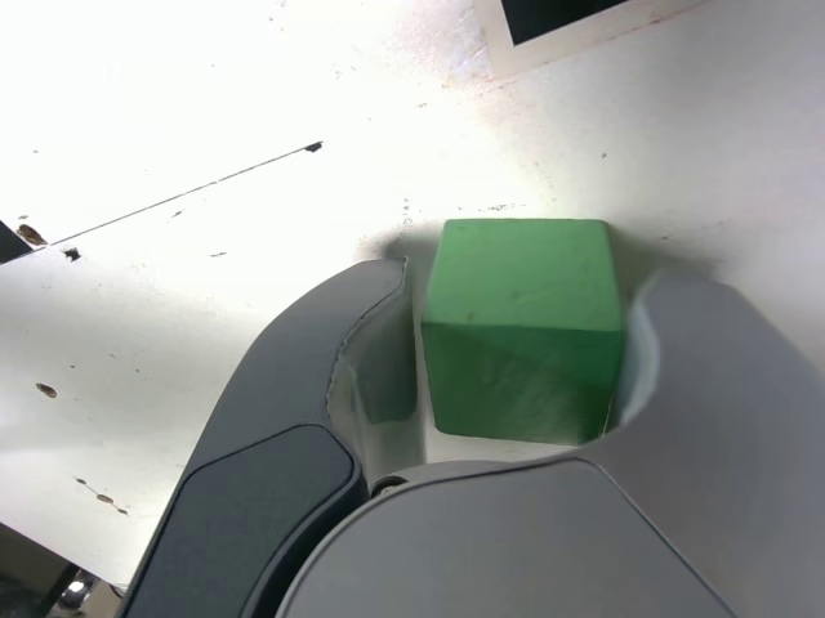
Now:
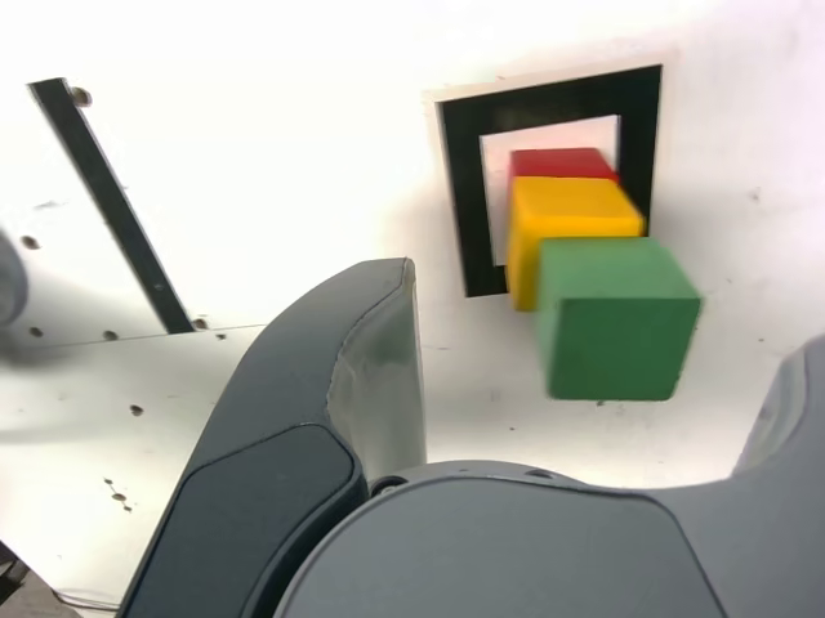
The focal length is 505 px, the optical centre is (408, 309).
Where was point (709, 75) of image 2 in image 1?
out of view
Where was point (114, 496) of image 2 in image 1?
[98, 497]
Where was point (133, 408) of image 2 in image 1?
[42, 388]
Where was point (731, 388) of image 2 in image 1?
out of view
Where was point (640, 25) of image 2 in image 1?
out of view
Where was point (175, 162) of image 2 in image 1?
out of view
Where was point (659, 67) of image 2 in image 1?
out of view
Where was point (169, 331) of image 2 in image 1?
out of view
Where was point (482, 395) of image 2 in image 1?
hidden
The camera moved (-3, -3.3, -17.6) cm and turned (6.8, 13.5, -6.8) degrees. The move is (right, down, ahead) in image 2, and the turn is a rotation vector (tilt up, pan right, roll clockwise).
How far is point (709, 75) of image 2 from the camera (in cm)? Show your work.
Same point in image 1: out of view, so can't triangulate
Depth by eye ~ 21.3 cm
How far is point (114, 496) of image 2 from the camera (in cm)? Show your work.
Same point in image 1: (98, 497)
Lens distortion: small
With the camera's turn undone = (98, 497) rotated by (-6.8, -13.5, 6.8) degrees = (-157, 562)
Shift in x = -157 - 114 = -271 px
Pixels from centre = -157 - 408 = -565 px
Depth = (focal length * move right - pixels from centre * move ahead) / shift = (505 * (-3) - (-565) * (-17.6)) / (-271) = (-1515 - 9944) / (-271) = -11459 / (-271) = 42.3 cm
